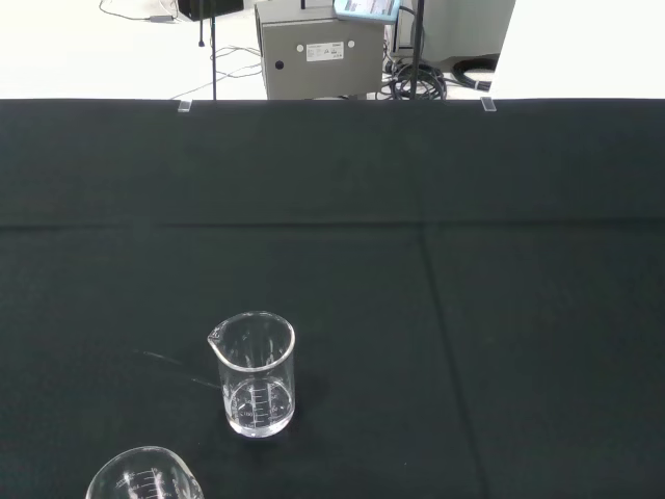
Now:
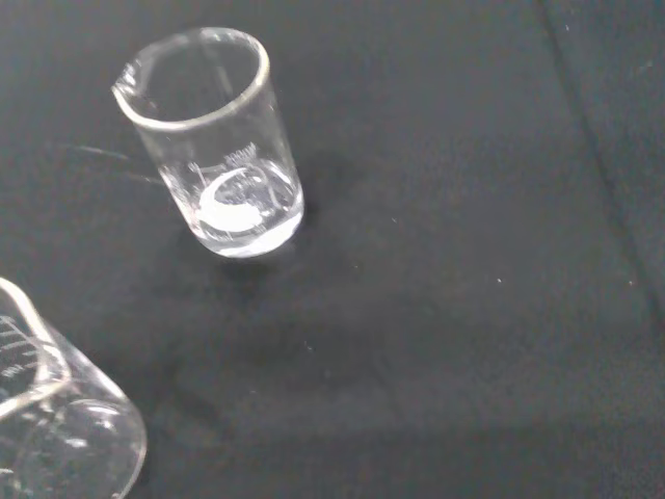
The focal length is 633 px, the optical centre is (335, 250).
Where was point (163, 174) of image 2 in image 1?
[225, 387]
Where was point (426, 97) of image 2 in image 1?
[367, 342]
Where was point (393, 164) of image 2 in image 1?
[347, 385]
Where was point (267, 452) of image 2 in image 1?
out of view
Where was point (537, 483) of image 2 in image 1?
out of view
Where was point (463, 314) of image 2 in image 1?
[386, 482]
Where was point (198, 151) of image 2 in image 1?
[251, 379]
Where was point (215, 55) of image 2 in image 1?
[261, 323]
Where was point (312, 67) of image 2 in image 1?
[298, 312]
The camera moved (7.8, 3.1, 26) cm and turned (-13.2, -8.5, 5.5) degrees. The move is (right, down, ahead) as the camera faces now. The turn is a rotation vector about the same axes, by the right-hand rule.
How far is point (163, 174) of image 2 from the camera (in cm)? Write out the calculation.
In image 1: (225, 387)
Lens distortion: small
Without the rotation = (225, 387) rotated by (13.2, 8.5, -5.5) degrees = (328, 243)
Disparity in x = 328 - 163 = 165 px
Pixels from centre = 328 - 335 = -7 px
Depth = (focal length * move right - pixels from centre * move ahead) / disparity = (633 * 7.8 - (-7) * 26) / 165 = (4937.4 - (-182)) / 165 = 5119.4 / 165 = 31.0 cm
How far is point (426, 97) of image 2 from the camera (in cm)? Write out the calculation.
In image 1: (367, 342)
Lens distortion: small
Without the rotation = (367, 342) rotated by (13.2, 8.5, -5.5) degrees = (464, 188)
Disparity in y = 188 - 97 = 91 px
Pixels from centre = 188 - 250 = -62 px
Depth = (focal length * move down - pixels from centre * move ahead) / disparity = (633 * 3.1 - (-62) * 26) / 91 = (1962.3 - (-1612)) / 91 = 3574.3 / 91 = 39.3 cm
